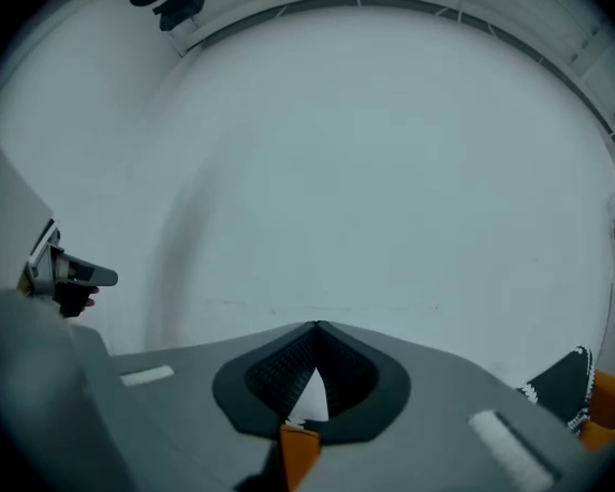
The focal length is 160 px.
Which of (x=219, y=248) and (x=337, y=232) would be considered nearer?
(x=337, y=232)

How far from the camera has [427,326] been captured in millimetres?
252

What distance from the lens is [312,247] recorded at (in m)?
0.33

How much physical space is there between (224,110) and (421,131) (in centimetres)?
62.3

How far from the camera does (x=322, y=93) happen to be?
0.36 metres

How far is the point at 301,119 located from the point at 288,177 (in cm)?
17.8

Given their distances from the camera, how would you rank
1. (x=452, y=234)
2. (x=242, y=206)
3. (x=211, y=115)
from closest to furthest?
(x=452, y=234)
(x=242, y=206)
(x=211, y=115)

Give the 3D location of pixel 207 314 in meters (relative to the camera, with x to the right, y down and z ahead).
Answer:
(-0.264, 0.180, 0.377)

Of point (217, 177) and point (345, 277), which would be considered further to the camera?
point (217, 177)

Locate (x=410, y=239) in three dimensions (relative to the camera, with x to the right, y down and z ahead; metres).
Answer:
(0.199, -0.012, 0.279)

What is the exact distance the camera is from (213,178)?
16.22 inches

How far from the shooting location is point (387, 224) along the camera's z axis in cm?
29.3

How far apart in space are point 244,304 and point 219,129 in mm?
547

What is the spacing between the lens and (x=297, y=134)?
1.182ft

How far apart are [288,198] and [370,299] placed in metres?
0.27

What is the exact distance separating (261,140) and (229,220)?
228mm

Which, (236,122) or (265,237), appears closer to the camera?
(265,237)

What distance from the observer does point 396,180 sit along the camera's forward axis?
0.966 feet

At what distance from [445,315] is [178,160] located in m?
0.91

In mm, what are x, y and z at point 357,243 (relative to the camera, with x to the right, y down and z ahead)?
(98, -4, 305)

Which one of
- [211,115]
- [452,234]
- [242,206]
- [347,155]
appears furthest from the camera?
[211,115]

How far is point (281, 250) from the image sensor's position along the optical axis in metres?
0.34

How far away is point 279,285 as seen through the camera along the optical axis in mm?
337
